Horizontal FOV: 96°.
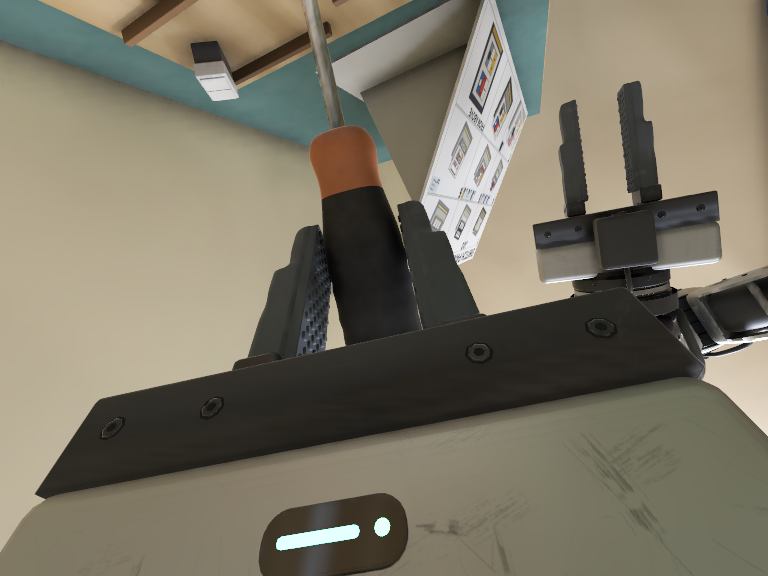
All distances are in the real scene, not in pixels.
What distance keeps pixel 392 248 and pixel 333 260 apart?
23 millimetres

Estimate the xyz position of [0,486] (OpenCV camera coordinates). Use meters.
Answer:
(-0.264, 0.137, 0.236)

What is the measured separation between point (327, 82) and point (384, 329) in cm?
9.8

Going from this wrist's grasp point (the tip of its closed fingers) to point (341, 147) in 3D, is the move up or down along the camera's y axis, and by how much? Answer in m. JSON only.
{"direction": "up", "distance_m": 0.028}

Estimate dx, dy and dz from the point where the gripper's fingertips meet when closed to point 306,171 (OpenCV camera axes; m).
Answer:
(-0.131, -0.187, 0.470)

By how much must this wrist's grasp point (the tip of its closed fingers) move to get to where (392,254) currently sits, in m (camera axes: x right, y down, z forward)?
(0.012, 0.011, -0.021)

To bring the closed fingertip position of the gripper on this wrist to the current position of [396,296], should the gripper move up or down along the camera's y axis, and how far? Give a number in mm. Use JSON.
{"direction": "down", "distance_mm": 27}

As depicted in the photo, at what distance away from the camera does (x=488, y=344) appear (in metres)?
0.061

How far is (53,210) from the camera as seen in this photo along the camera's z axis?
28.3cm

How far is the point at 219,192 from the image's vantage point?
1.438 ft

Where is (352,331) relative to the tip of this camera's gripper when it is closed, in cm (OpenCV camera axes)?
(-0.3, 4.1, -1.6)

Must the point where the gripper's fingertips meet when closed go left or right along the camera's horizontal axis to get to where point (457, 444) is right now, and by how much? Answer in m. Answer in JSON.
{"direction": "right", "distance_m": 0.019}

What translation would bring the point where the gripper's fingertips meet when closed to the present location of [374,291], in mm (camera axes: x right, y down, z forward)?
(5, 25, -22)

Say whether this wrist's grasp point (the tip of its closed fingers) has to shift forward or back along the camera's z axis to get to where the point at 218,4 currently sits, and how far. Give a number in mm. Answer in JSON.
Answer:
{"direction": "forward", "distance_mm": 104}

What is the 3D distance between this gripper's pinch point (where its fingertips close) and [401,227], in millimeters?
26

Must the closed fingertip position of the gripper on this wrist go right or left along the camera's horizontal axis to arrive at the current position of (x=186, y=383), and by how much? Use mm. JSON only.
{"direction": "left", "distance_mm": 32}

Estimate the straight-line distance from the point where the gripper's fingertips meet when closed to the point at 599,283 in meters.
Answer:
0.197

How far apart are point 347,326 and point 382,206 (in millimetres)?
49

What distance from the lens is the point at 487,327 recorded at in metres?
0.064

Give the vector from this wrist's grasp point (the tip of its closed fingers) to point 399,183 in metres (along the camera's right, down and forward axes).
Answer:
(0.057, -0.303, 0.921)
